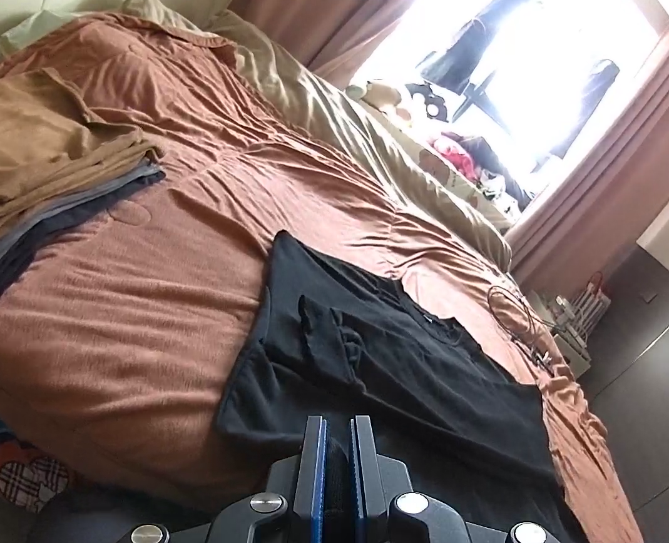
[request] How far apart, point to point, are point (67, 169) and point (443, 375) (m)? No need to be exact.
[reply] 0.50 m
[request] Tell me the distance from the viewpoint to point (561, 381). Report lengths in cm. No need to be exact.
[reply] 90 cm
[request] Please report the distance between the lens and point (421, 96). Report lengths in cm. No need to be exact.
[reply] 218 cm
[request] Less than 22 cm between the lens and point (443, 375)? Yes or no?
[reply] no
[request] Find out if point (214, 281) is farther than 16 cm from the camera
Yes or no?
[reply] yes
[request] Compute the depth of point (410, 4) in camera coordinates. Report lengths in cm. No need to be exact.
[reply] 138 cm
